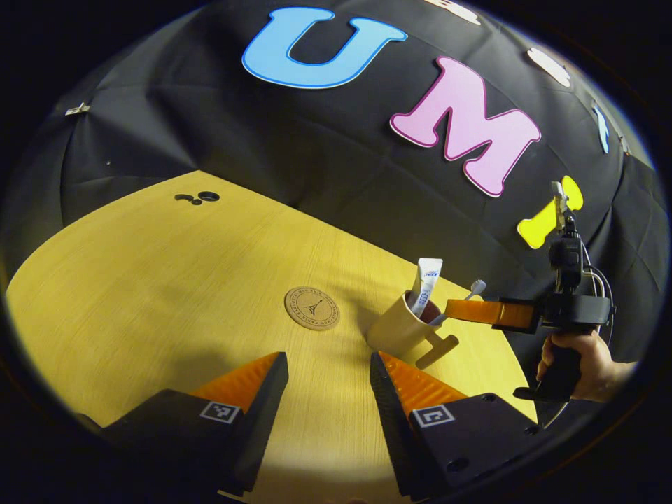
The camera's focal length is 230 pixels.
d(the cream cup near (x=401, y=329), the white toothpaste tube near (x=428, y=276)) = 9.2 centimetres
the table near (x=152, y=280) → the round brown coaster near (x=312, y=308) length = 23.5 centimetres
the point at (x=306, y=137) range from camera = 45.8 centimetres
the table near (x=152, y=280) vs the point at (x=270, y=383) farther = The table near (x=152, y=280)
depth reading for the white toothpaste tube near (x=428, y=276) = 29.8 centimetres
